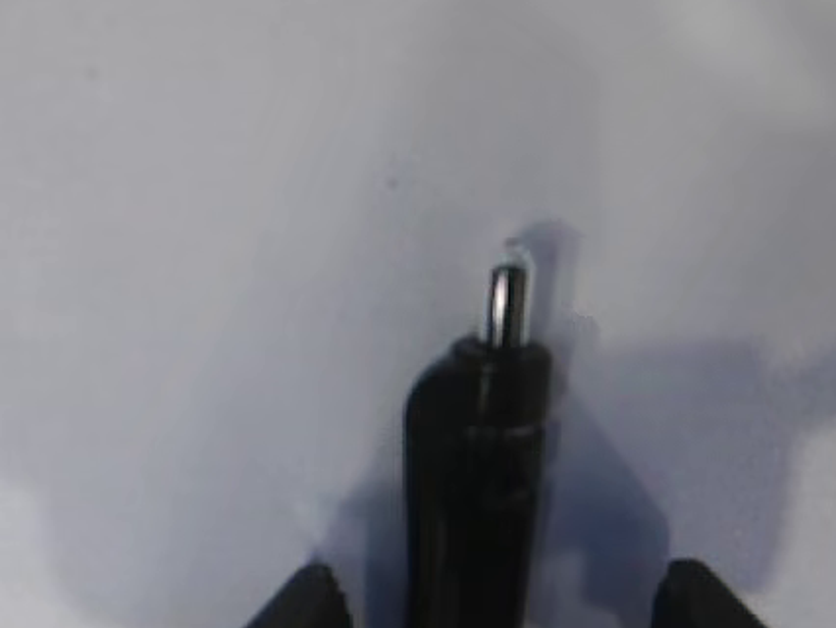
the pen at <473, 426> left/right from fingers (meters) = left: 0.002
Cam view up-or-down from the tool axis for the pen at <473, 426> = up
